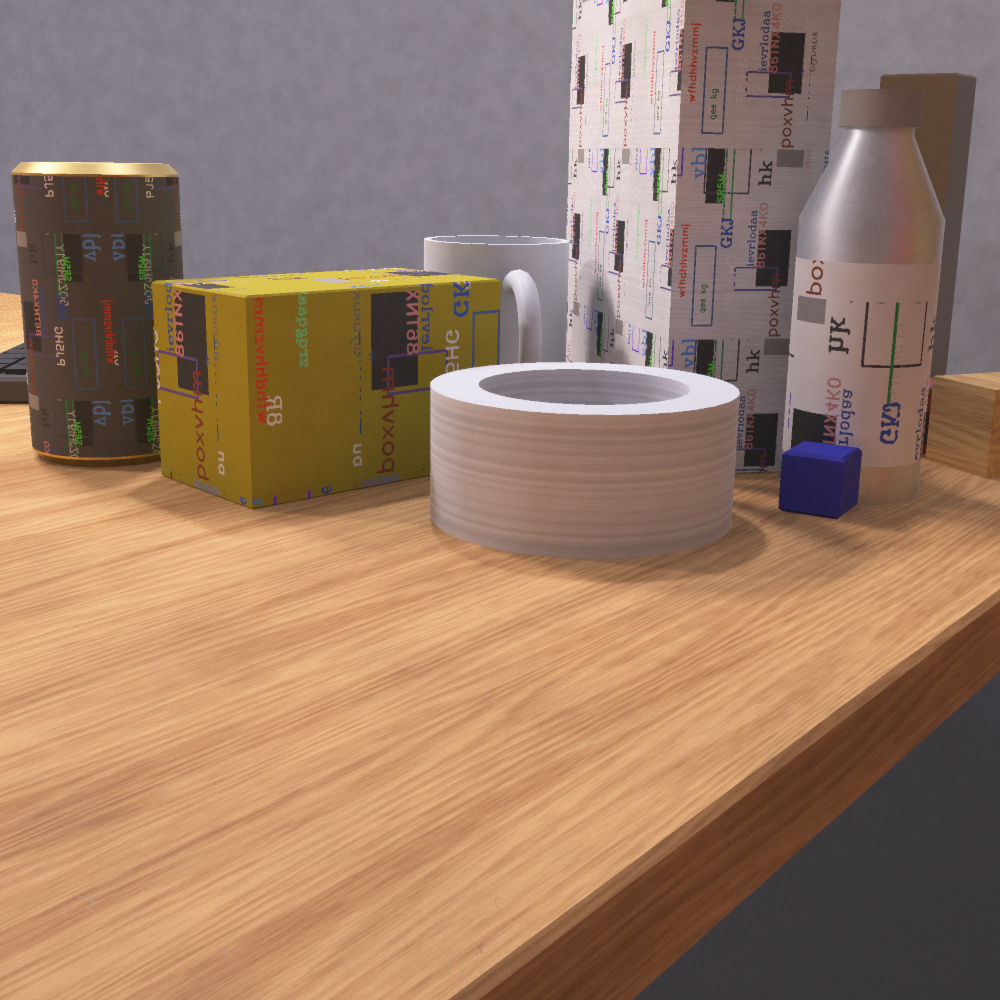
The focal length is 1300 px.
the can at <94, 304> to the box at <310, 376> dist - 10.3 centimeters
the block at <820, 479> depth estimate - 47.9 centimeters
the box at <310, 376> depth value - 48.5 centimeters
